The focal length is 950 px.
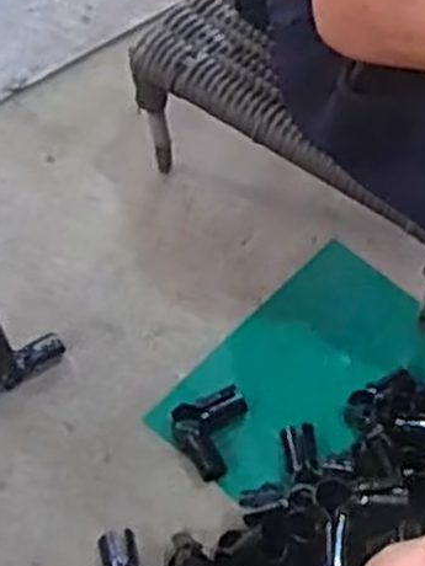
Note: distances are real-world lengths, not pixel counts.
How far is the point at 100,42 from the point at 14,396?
50.5cm

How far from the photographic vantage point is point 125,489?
952 mm

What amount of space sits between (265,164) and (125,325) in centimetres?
26.4

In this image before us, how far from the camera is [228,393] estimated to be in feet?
3.207

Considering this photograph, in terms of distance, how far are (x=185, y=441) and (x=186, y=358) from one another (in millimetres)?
110

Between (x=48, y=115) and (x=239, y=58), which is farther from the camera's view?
(x=48, y=115)

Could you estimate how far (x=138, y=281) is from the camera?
1102mm

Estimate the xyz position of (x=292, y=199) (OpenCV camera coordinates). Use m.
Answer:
(0.097, -0.100, 1.156)

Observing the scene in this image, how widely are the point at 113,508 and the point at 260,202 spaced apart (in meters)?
0.416

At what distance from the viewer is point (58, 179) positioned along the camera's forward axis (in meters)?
1.155

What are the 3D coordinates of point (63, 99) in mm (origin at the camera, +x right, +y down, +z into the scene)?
(-187, -231, 1228)

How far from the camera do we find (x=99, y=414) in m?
1.009

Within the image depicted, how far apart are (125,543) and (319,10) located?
0.514 meters

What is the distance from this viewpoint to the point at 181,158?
3.831 ft

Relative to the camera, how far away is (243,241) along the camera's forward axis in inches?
44.38

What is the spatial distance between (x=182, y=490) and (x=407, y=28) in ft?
1.617

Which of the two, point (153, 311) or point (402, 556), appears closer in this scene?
point (402, 556)

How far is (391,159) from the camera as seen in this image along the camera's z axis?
2.738ft

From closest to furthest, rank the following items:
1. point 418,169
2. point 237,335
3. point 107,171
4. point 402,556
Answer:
point 402,556, point 418,169, point 237,335, point 107,171

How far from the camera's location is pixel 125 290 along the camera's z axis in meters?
1.095

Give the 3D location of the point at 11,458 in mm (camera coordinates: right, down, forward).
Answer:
(-205, 180, 982)

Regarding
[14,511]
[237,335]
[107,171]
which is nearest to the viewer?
[14,511]
